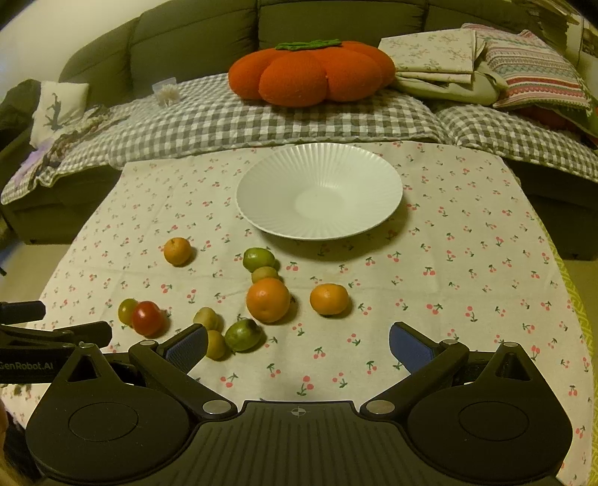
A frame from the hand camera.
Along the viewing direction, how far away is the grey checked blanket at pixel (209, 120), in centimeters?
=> Somewhere near 50.3 cm.
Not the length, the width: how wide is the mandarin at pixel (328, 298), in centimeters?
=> I'd put it at 3.7 cm.
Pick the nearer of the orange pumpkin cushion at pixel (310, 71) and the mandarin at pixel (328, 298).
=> The mandarin, it seems.
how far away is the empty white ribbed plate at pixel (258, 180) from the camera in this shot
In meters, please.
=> About 0.377 m from the camera.
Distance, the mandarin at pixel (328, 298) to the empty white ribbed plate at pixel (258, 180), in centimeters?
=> It's about 21.1 cm.
